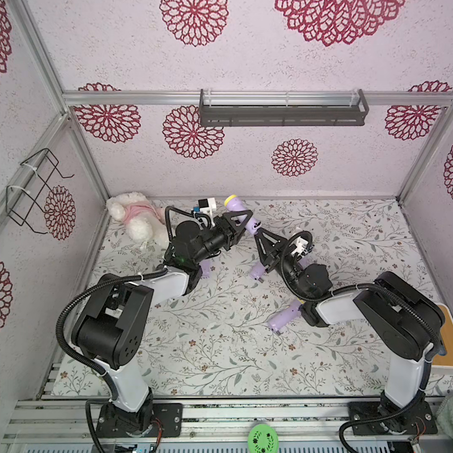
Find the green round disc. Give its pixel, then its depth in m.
(262, 438), 0.692 m
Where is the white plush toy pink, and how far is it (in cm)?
(146, 222), 93.3 cm
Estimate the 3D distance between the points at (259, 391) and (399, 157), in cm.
92.5
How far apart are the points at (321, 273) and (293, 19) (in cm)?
64.5
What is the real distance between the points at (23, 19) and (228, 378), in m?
1.036
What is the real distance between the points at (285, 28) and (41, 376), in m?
1.150
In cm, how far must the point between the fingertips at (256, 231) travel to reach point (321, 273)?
20.8
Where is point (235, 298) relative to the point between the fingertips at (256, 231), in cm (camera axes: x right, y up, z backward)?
-5.7, -20.9, -13.9
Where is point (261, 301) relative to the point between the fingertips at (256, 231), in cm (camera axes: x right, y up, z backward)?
2.2, -21.8, -13.7
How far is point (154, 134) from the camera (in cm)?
105.6
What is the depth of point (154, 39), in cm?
83.0
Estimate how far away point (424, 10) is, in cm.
78.8
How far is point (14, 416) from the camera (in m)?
0.762
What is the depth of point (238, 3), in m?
0.771
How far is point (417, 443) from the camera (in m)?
0.724
